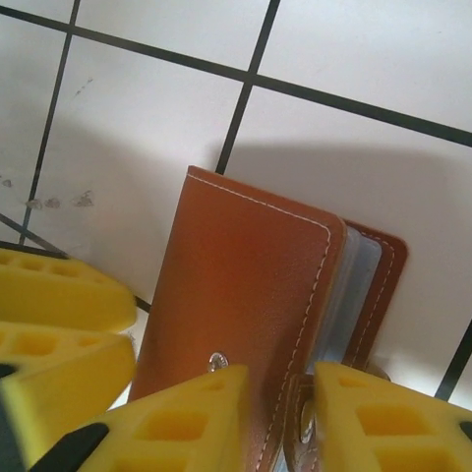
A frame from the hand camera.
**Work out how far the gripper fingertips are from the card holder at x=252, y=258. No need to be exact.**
4 cm

